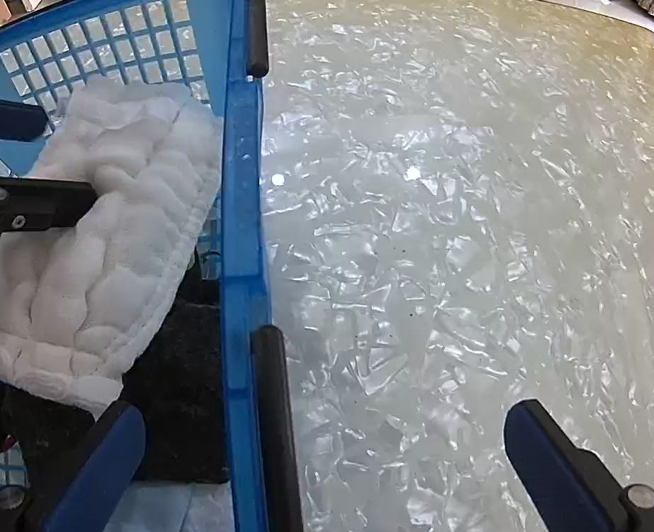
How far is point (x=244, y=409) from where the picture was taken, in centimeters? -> 8.0
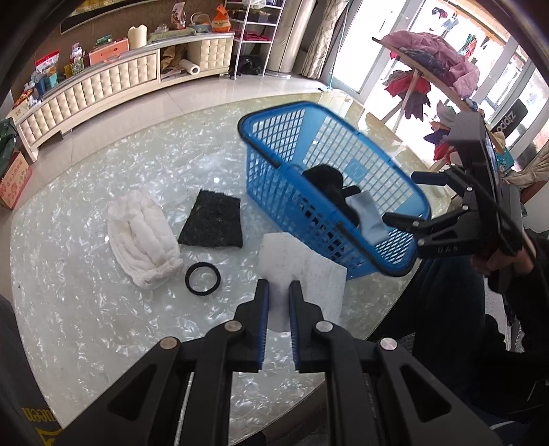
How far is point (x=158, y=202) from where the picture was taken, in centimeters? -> 28.9
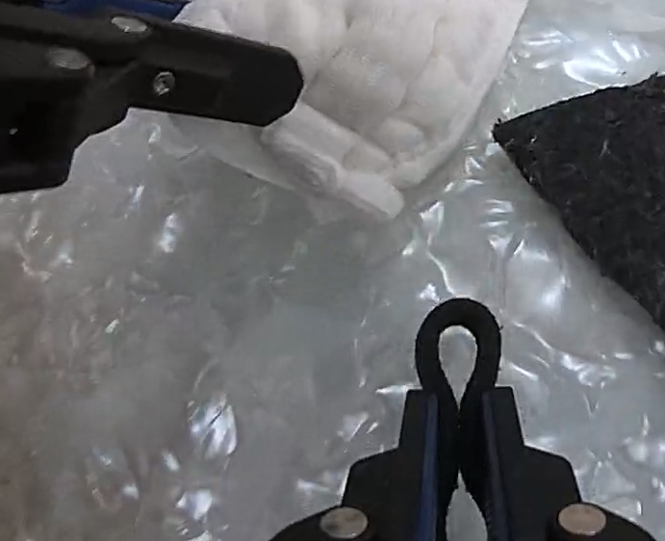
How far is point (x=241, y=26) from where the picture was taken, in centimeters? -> 12.5
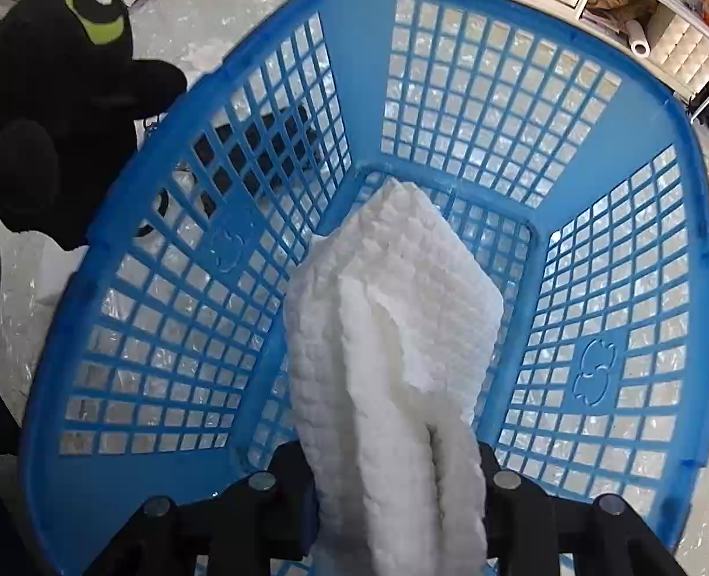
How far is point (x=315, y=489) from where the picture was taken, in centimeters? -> 8.1
